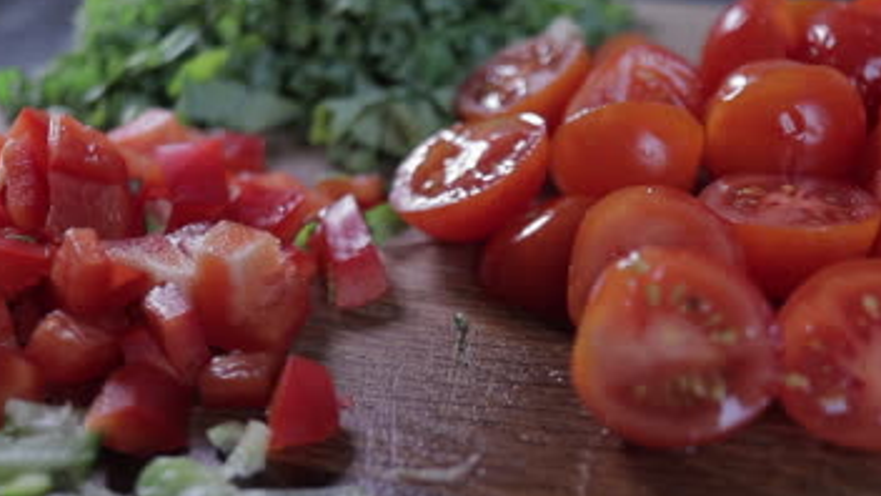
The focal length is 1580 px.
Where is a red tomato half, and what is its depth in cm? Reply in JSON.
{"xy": [674, 349], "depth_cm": 21.9}
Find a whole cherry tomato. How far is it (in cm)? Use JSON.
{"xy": [784, 121], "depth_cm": 25.9}
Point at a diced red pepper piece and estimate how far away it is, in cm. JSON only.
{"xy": [351, 256], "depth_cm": 26.4}
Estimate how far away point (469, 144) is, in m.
0.28
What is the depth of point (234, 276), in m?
0.24
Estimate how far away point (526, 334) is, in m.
0.26
